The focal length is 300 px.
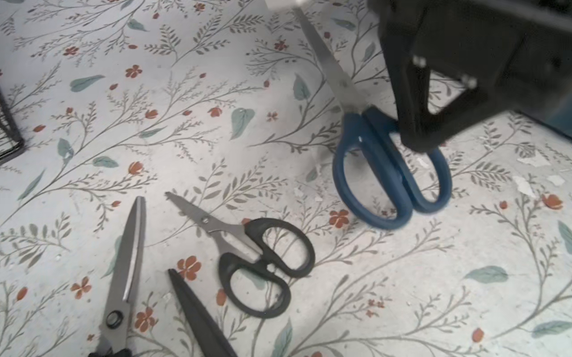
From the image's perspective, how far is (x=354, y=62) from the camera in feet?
0.936

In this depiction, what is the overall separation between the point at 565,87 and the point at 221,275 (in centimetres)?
17.2

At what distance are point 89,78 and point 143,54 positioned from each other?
54 millimetres

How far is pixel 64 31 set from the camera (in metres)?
0.339

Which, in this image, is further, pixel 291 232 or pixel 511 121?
pixel 511 121

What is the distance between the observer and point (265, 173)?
0.741 feet

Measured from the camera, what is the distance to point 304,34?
12.24 inches

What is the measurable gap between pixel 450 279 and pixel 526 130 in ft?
0.443

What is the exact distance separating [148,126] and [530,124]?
0.998ft

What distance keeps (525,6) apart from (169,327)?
0.201m

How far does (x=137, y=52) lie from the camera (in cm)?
31.1

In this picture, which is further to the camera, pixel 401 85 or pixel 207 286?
pixel 207 286

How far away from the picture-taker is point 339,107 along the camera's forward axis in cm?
25.6

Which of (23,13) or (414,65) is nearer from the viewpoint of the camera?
(414,65)

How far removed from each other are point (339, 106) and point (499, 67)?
6.66 inches

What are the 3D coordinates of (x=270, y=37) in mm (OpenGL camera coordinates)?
(-15, 130, -312)

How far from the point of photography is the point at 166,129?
10.05 inches

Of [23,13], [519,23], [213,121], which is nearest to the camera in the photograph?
[519,23]

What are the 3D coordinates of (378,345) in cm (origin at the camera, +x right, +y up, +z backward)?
(5.1, -8.7, -16.1)

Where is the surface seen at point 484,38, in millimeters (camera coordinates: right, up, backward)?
(56, 37, -89)

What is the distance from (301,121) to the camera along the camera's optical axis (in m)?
0.252

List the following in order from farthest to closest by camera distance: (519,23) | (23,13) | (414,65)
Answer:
(23,13)
(414,65)
(519,23)

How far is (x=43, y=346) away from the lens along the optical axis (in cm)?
17.0
